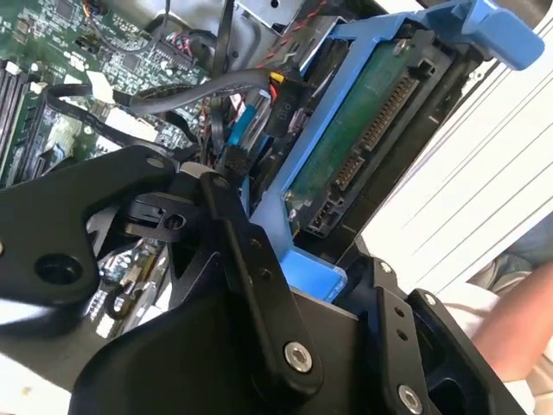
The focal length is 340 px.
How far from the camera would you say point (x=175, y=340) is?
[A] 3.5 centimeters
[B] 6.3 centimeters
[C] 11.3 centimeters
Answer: B
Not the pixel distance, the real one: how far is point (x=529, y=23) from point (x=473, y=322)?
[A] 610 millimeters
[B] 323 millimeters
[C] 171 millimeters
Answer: A
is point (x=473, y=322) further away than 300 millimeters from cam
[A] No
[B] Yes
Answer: B
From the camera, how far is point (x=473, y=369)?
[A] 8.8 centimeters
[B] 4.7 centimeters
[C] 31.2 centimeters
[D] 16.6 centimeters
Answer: A
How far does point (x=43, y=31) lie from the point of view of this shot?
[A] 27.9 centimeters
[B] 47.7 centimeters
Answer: A
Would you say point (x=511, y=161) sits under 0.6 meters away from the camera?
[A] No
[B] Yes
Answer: B
